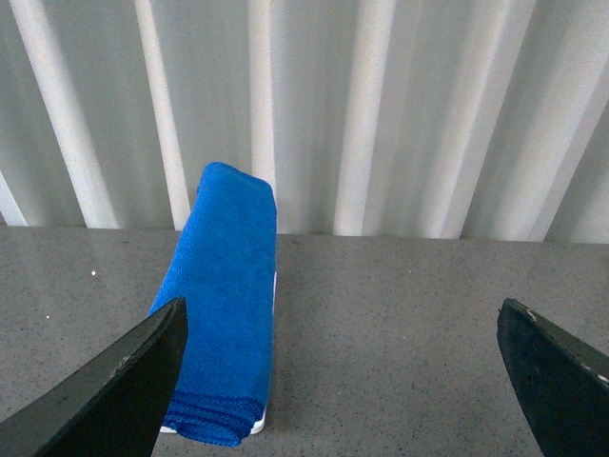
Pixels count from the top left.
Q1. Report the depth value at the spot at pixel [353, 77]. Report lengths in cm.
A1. around 54.7 cm

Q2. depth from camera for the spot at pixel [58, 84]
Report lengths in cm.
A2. around 52.1 cm

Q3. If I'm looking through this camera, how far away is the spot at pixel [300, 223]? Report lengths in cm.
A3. around 69.1 cm

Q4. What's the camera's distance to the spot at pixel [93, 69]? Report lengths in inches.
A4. around 21.4 in

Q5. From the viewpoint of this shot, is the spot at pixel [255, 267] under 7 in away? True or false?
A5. false

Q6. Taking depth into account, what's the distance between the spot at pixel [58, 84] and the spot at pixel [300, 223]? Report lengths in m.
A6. around 0.419 m

